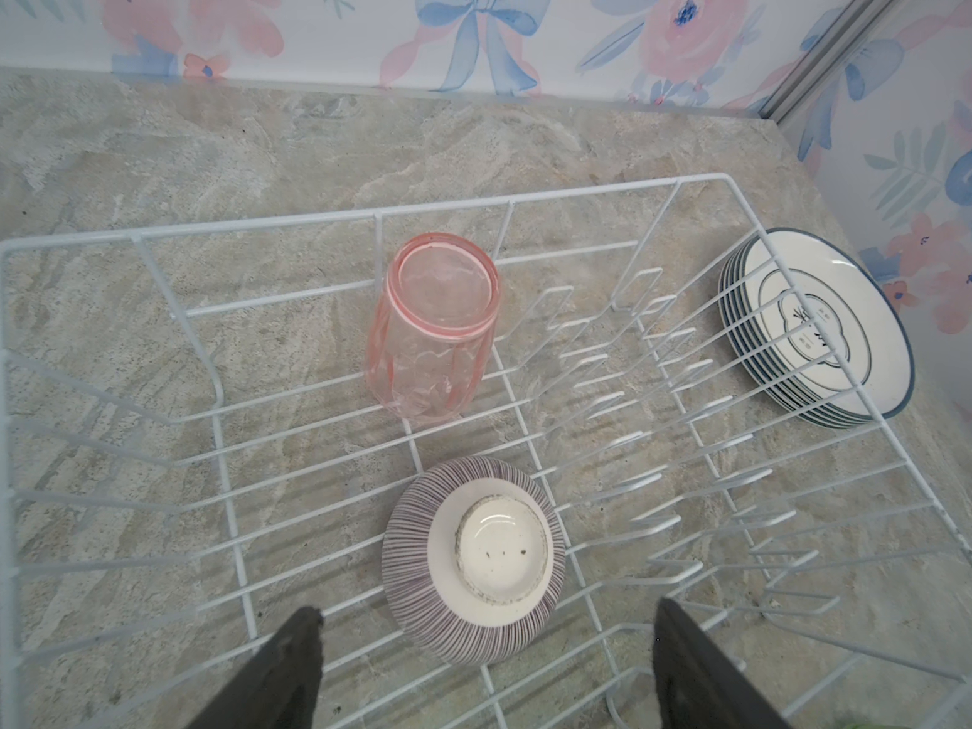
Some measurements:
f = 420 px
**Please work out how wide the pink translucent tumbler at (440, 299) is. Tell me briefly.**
Something like 6.5 cm.

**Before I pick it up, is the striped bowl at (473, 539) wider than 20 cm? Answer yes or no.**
no

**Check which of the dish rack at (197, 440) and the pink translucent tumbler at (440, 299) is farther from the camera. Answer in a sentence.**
The dish rack is more distant.

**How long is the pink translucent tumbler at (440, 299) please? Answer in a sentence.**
It comes to about 11.1 cm.

